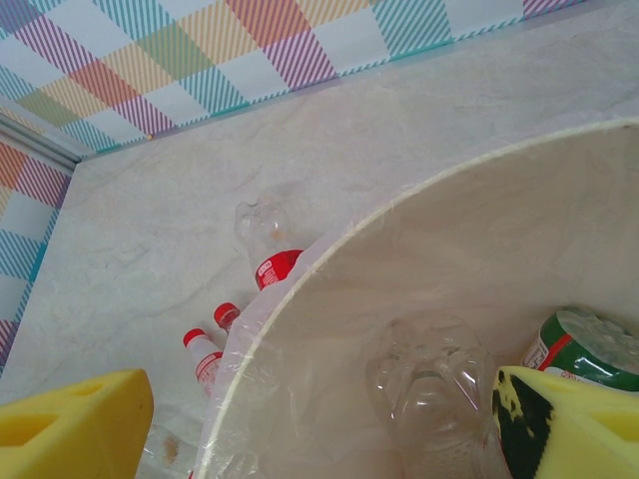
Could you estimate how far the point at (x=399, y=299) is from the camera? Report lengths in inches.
6.9 in.

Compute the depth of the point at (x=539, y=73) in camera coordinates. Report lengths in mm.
450 mm.

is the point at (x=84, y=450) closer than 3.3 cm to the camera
No.

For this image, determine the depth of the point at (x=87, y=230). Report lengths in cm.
77.1 cm.

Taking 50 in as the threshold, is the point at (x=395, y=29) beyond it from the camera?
No.

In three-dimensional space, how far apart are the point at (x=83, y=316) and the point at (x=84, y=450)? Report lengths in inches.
28.1 in.

